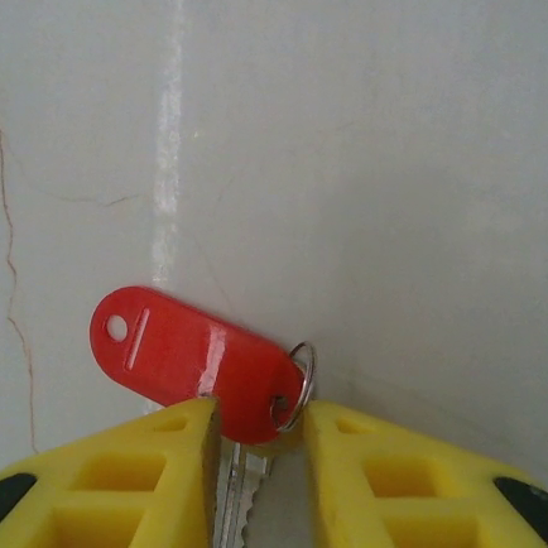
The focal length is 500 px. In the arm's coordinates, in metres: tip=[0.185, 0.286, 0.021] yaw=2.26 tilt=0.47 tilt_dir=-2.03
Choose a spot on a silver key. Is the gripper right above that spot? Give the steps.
Silver key: at (238, 486)
Spot straight below the gripper: (266, 414)
Error right in the image ≈ -0.006 m
Error up in the image ≈ -0.017 m
Image right, in the arm's axes = (cos(yaw), sin(yaw)) = (cos(2.26), sin(2.26)) = (-0.636, 0.772)
Image up, in the arm's axes = (-sin(yaw), cos(yaw)) = (-0.772, -0.636)
Move = error right × image right + error up × image up = -0.006 × (-0.636, 0.772) + (-0.017) × (-0.772, -0.636) = (0.017, 0.006) m
Goal = tip + move = (0.185, 0.286) + (0.017, 0.006) = (0.202, 0.292) m
Length of the move = √(0.017² + 0.006²) = 0.018 m
Lined up (within 0.02 m)? 0.018 < 0.02, so yes
